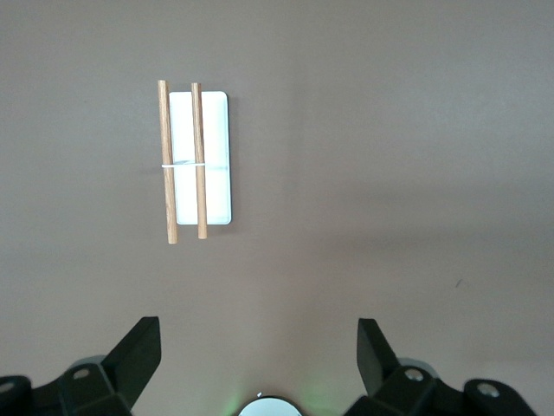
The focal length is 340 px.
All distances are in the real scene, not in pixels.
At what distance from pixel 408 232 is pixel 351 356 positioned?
28.0cm

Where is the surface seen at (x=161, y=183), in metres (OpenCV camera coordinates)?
(-0.223, -0.054, 0.633)

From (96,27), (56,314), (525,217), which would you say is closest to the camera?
(96,27)

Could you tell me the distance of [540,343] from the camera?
677 millimetres

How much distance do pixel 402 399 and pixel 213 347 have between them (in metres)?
0.658

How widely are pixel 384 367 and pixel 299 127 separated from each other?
53.8cm

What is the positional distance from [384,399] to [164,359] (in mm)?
706

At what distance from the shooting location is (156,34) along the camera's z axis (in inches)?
23.10

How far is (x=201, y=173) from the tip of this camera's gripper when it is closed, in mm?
399

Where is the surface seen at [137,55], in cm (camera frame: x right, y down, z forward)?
(-25.4, -27.8, 59.4)

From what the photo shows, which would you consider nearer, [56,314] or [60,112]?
[60,112]

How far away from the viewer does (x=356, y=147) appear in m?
0.616

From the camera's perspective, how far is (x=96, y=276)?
66.6 centimetres

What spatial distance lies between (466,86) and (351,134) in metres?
0.219

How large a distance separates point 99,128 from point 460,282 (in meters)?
0.751

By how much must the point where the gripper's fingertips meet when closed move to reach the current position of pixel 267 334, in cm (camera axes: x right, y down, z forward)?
(-1.5, 18.7, 51.8)

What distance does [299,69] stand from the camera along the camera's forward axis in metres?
0.594

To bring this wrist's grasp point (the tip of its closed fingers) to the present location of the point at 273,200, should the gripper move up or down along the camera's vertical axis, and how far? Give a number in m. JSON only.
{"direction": "up", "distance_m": 0.083}

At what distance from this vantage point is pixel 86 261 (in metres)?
0.661

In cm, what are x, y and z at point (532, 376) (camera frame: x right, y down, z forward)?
(52.4, 34.1, 69.0)

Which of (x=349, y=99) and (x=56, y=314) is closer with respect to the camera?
(x=349, y=99)

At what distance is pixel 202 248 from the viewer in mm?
653

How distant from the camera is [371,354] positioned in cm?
12.6

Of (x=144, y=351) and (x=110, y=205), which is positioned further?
(x=110, y=205)

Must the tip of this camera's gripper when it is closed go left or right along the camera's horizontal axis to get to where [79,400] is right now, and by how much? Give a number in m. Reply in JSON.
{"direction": "left", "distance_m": 0.047}

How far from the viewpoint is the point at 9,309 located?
68.1 cm

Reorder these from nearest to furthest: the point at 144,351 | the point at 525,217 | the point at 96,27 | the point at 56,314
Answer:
the point at 144,351, the point at 96,27, the point at 525,217, the point at 56,314
